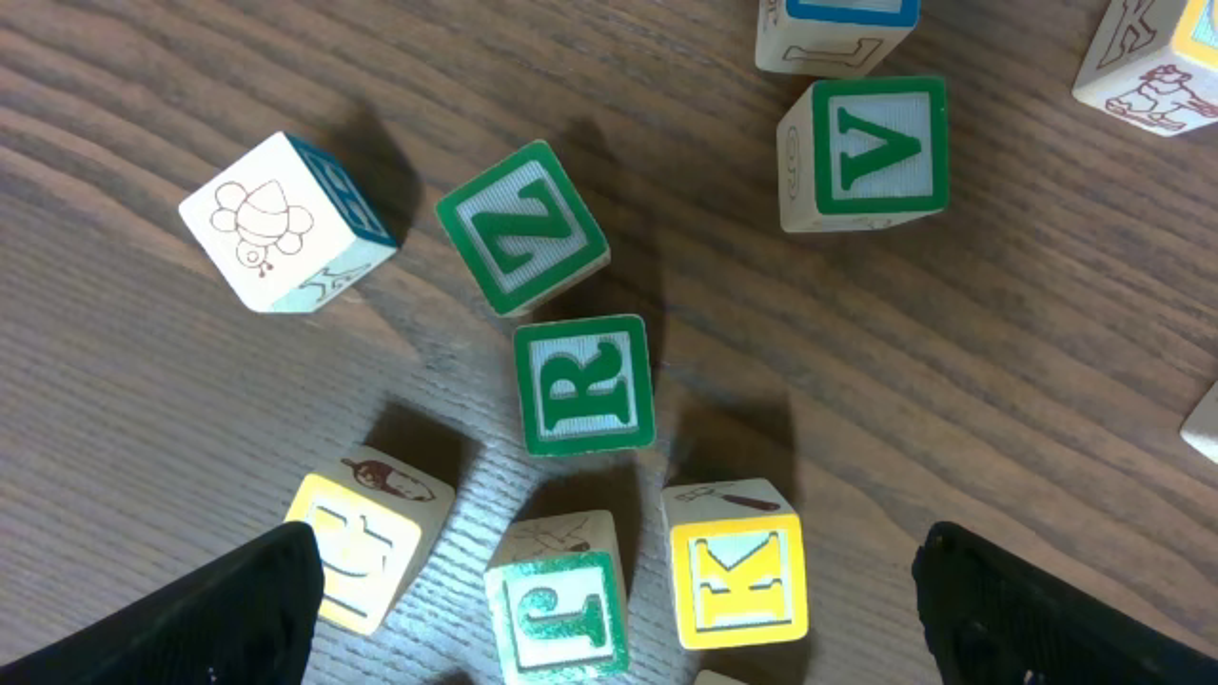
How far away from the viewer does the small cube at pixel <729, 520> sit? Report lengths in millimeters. Its depth is about 140 mm.
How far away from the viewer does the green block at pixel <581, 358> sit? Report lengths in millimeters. Its depth is about 138 mm.
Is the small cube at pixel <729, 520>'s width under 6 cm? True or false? True
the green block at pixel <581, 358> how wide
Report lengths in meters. I'd estimate 0.029 m.
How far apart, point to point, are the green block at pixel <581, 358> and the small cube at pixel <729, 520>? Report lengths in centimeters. It comes to 5.0 cm.
